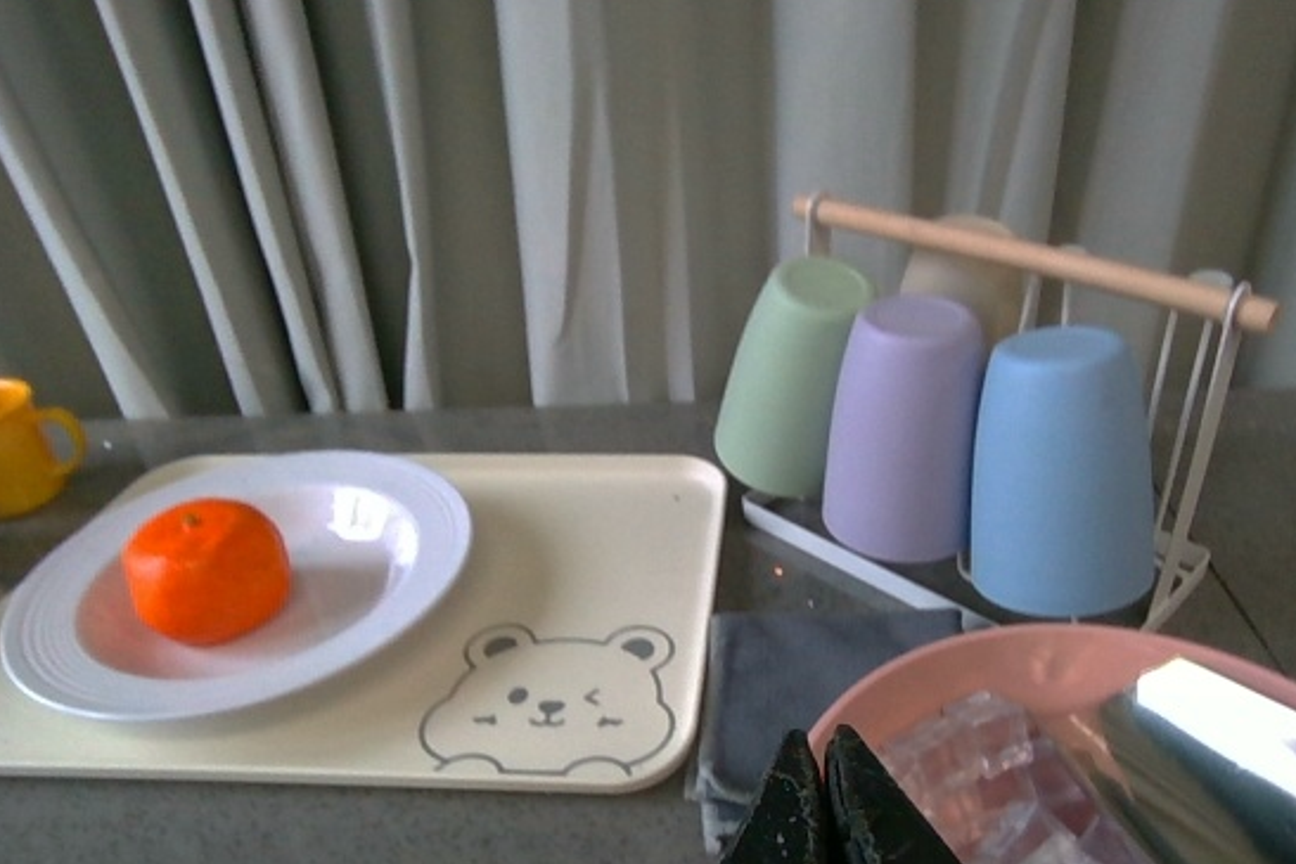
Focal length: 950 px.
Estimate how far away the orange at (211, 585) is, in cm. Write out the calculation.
Real size ≈ 7.0 cm
Endpoints: (188, 503), (227, 640)
Size in the image = √((227 - 188)² + (640 - 503)²) = 142 px
Depth = focal length · real size / size in the image = 950 · 7.0 / 142 = 46.8 cm
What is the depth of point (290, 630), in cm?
47.6
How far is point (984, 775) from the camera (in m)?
0.308
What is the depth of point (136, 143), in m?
0.591
